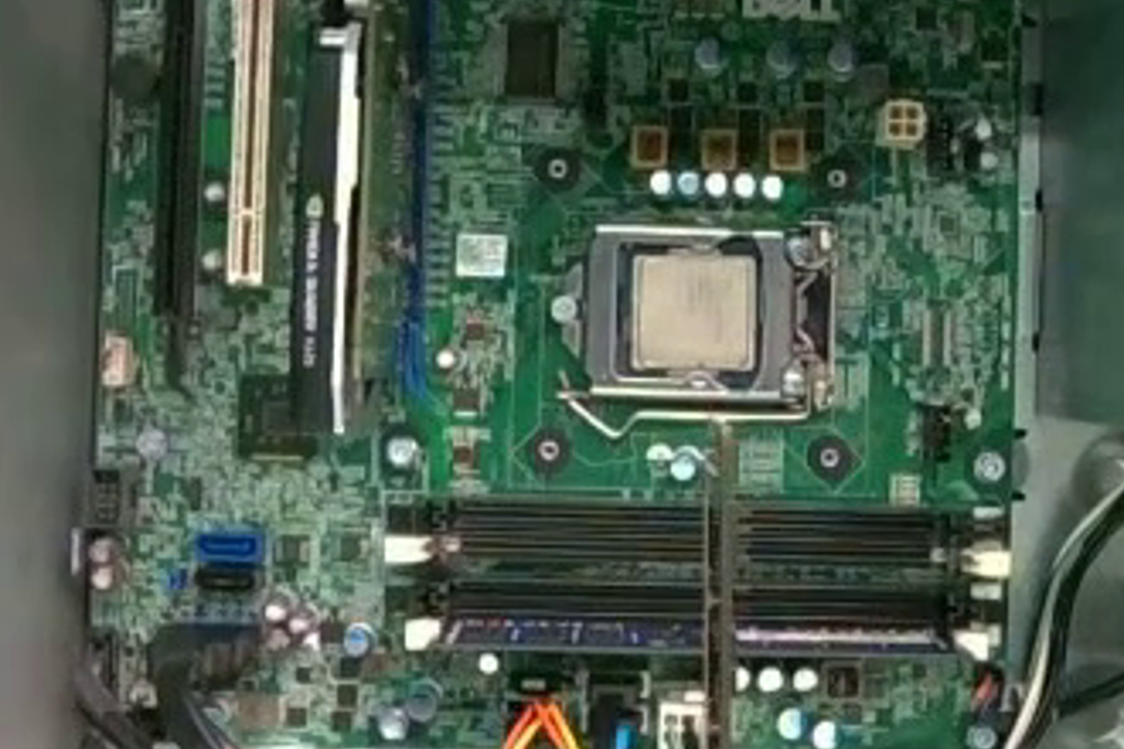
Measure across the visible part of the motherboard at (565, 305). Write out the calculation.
Real size: about 24.5 cm
Opposite edges: (104, 276), (1014, 334)
Size in the image = sqrt((1014 - 104)^2 + (334 - 276)^2) = 912 px
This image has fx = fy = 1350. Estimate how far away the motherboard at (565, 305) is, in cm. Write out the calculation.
Depth = focal length * real size / size in the image = 1350 * 24.5 / 912 = 36.3 cm
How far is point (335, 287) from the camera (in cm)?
28.9
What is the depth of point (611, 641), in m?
0.345
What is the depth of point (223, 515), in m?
0.357
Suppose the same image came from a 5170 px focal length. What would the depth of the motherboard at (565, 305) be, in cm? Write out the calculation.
Depth = focal length * real size / size in the image = 5170 * 24.5 / 912 = 138.9 cm
